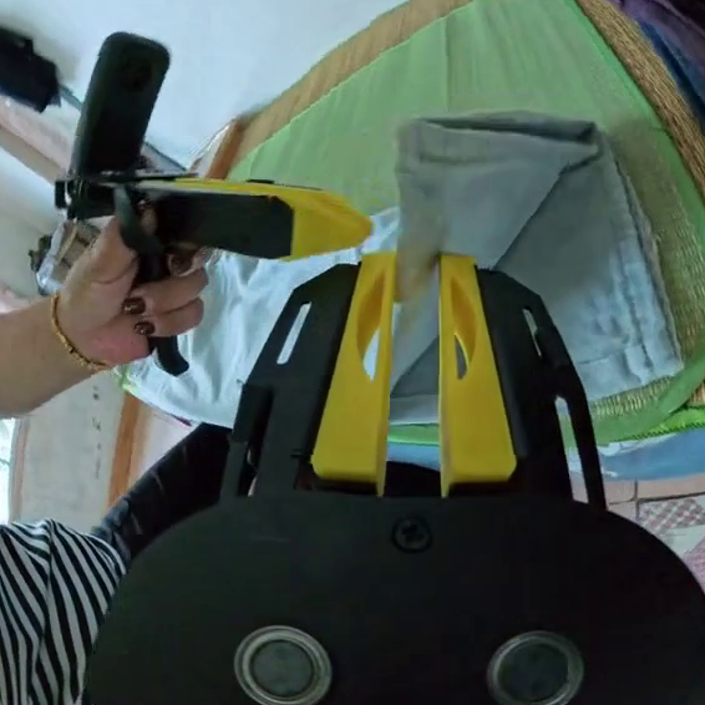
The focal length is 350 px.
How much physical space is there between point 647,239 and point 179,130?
2032 millimetres

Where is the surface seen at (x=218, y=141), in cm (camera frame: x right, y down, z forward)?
(-66.8, -92.6, 139.5)

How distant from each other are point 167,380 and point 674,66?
1175 millimetres

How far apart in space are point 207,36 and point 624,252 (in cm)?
158.9

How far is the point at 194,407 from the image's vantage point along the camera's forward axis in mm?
749

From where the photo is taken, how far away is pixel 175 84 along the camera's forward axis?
1217mm

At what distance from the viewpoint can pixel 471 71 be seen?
0.454 meters

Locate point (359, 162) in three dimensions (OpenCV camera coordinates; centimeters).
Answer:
(0.4, -36.2, 61.5)

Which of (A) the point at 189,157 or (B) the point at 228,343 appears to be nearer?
(B) the point at 228,343

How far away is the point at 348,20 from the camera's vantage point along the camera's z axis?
2.799 ft

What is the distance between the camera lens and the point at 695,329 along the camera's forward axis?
0.620 ft

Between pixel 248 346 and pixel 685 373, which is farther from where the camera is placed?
pixel 248 346

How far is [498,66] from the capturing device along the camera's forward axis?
0.410 metres

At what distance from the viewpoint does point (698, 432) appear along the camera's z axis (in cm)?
18.5

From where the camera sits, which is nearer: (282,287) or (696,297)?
(696,297)

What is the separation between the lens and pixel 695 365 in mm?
185

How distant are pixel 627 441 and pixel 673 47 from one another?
422 mm

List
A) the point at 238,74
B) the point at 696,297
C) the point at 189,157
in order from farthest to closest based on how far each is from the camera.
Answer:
1. the point at 189,157
2. the point at 238,74
3. the point at 696,297

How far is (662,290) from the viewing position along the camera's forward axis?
0.687 feet

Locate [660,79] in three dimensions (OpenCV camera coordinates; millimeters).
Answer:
(355, -301, 214)

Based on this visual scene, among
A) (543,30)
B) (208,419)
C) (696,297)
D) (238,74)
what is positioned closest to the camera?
(696,297)

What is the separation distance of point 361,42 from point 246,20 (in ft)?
1.637

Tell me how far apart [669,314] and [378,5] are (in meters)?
1.257
